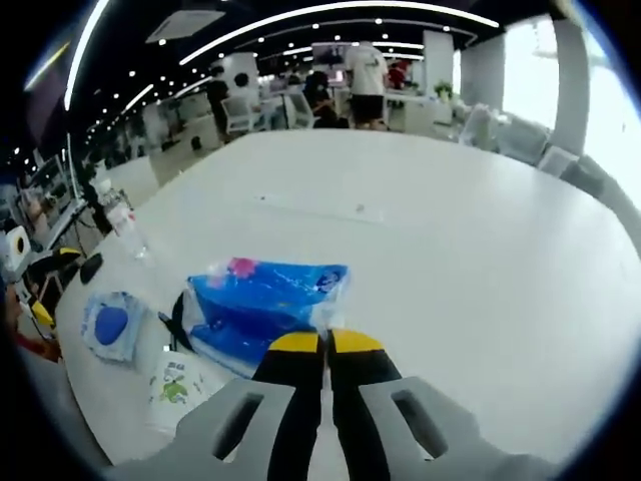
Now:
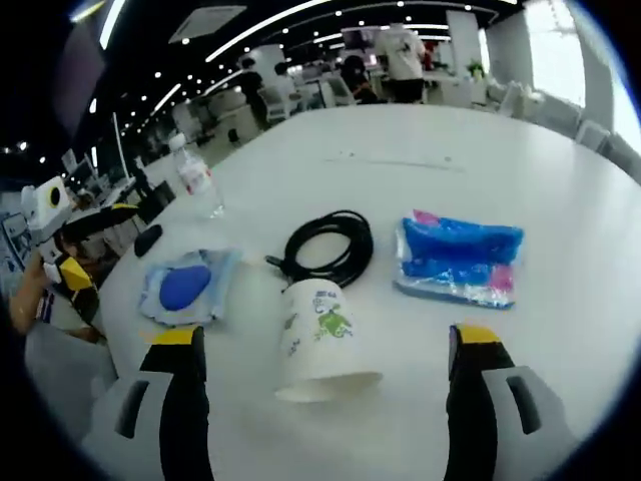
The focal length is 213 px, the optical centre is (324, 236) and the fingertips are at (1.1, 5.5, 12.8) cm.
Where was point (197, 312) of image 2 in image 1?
[117, 350]
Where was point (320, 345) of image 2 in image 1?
[160, 406]
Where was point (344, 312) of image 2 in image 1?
[185, 382]
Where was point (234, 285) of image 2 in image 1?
[143, 330]
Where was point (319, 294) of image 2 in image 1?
[171, 365]
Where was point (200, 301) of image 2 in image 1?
[119, 341]
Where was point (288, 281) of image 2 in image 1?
[173, 337]
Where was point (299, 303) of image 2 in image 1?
[158, 369]
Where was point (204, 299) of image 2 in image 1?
[122, 340]
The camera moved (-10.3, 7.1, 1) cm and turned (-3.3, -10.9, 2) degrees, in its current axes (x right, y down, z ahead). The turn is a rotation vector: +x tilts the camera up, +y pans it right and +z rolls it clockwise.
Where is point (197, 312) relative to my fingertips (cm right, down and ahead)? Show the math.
In image 1: (117, 350)
Lens distortion: too large to triangulate
Depth by eye ≈ 20.3 cm
Right of the camera ≈ -14.7 cm
Down from the camera ≈ 8.8 cm
Offset = (right, down, depth) - fingertips = (-14.7, 8.8, 20.3) - (1.1, 5.5, 12.8) = (-15.8, 3.3, 7.5) cm
Between the fingers? no
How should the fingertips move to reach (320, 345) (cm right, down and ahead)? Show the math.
In image 1: (160, 406)
Lens distortion: too large to triangulate
Depth by eye ≈ 10.8 cm
Right of the camera ≈ -0.3 cm
Down from the camera ≈ 6.1 cm
Offset = (right, down, depth) - fingertips = (-0.3, 6.1, 10.8) - (1.1, 5.5, 12.8) = (-1.4, 0.6, -2.0) cm
Between the fingers? yes
